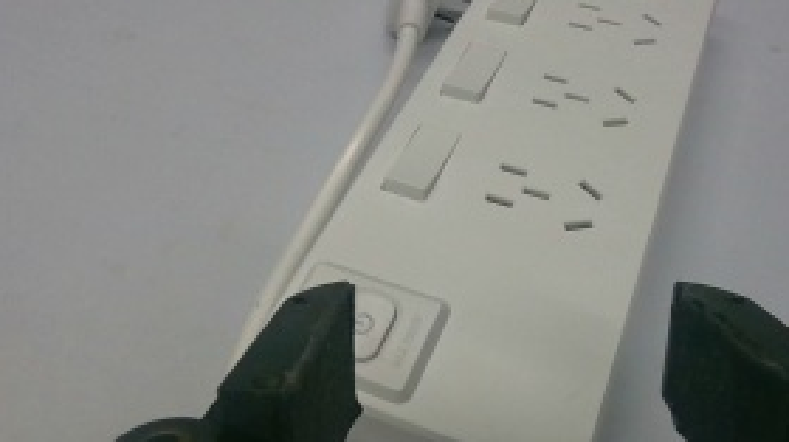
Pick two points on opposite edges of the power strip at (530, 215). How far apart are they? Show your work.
True span ≈ 8.3 cm
Edge pixels: (361, 169), (644, 247)
Span in pixels = √((644 - 361)² + (247 - 169)²) = 294 px
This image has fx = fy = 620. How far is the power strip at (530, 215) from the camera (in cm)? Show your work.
Depth = focal length × true span / span in pixels = 620 × 8.3 / 294 = 17.5 cm
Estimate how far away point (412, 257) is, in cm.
16.3
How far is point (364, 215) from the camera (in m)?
0.171
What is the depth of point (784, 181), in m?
0.212
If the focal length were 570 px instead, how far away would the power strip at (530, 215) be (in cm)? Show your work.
Depth = focal length × true span / span in pixels = 570 × 8.3 / 294 = 16.1 cm
